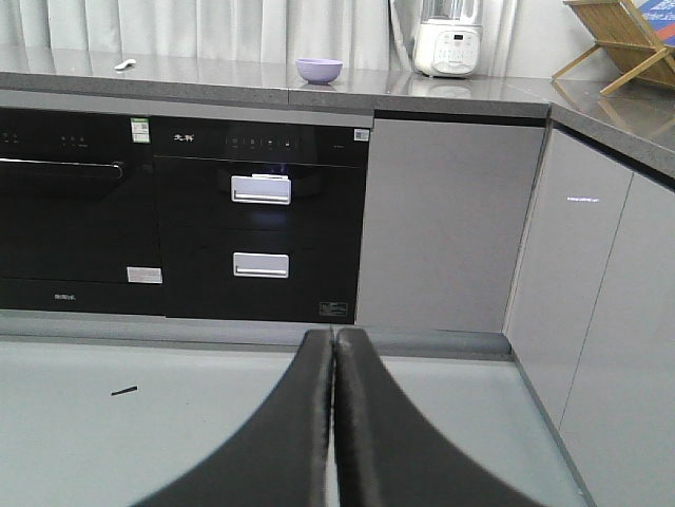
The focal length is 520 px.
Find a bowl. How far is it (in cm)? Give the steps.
Pixel: (320, 70)
Endpoints: (297, 70), (340, 73)
Apparent span = √((340 − 297)² + (73 − 70)²) = 43 px
True span ≈ 11.7 cm
Distance = focal length × true span / apparent span = 520 × 11.7 / 43 = 141.5 cm
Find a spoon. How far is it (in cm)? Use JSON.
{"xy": [124, 64], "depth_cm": 150.9}
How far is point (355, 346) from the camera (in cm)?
10.5
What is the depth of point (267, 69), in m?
1.695
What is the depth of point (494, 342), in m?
1.676
